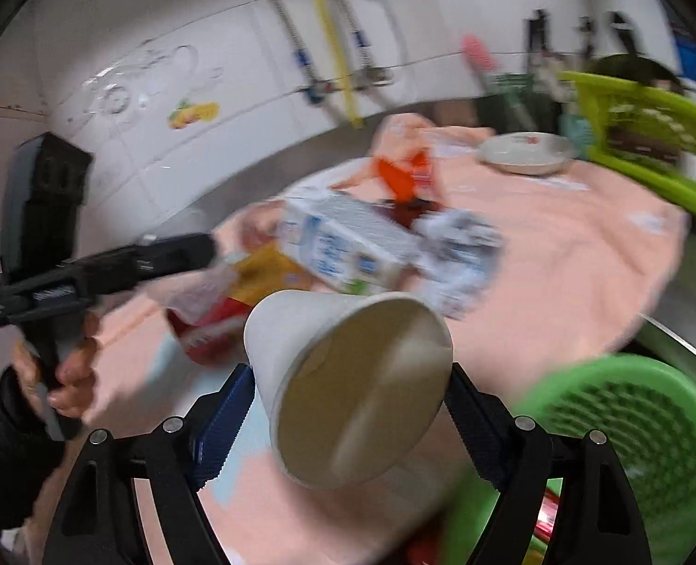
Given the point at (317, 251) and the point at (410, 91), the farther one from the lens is the point at (410, 91).
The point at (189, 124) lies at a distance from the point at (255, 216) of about 26 cm.
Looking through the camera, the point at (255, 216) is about 38 cm away.
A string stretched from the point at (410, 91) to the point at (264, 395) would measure 75 cm.
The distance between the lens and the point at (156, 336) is 35 cm.
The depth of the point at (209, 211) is 49 cm.
